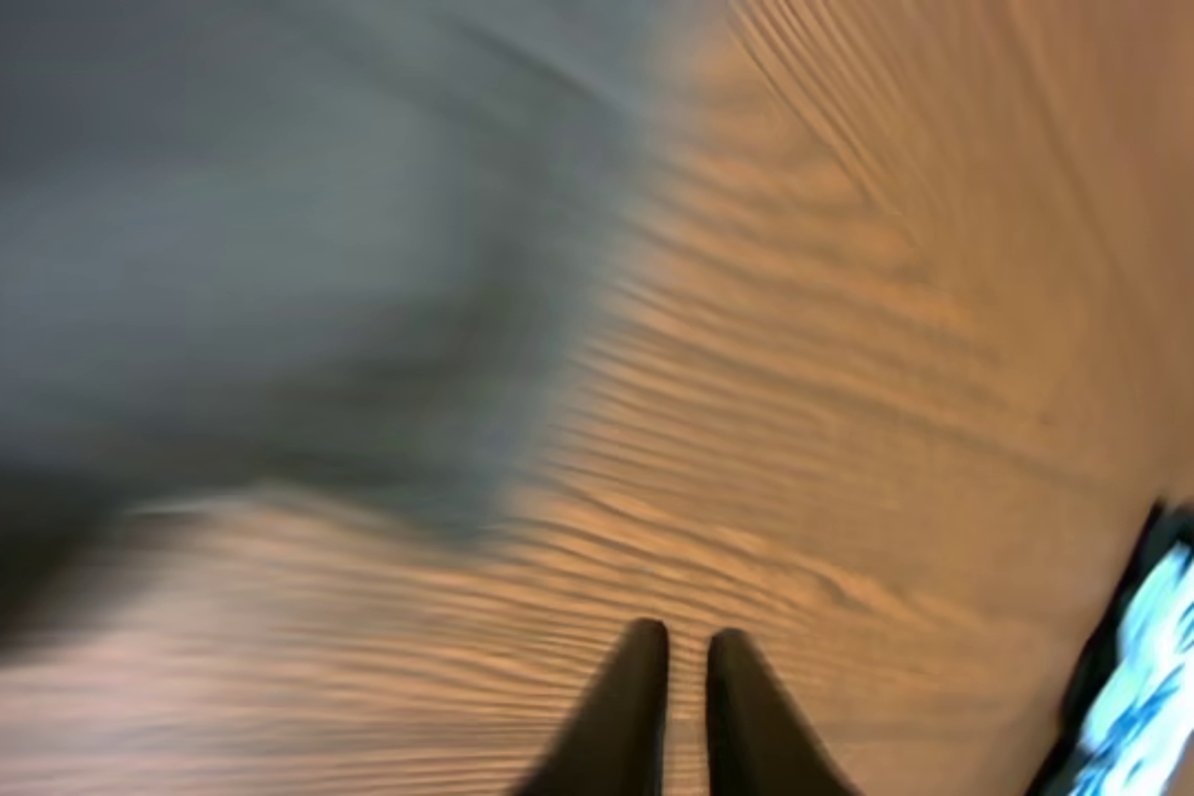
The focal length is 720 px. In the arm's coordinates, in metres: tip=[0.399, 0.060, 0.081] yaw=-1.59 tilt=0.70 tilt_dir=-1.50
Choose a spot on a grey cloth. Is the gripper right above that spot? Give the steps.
Grey cloth: pixel (304, 180)
Going straight down, the gripper lands at: (423, 427)
Offset right in the image ≈ -0.015 m
Offset up in the image ≈ 0.054 m
Image right, in the arm's axes = (cos(yaw), sin(yaw)) = (cos(-1.59), sin(-1.59)) = (-0.019, -1.000)
Image up, in the arm's axes = (-sin(yaw), cos(yaw)) = (1.000, -0.019)
Move = offset right · image right + offset up · image up = -0.015 · (-0.019, -1.000) + 0.054 · (1.000, -0.019) = (0.054, 0.014) m
New position = tip + move = (0.399, 0.060) + (0.054, 0.014) = (0.453, 0.074) m
Length of the move = √(0.054² + 0.014²) = 0.056 m
Lined up (within 0.02 m)? 0.056 ≥ 0.02, so no
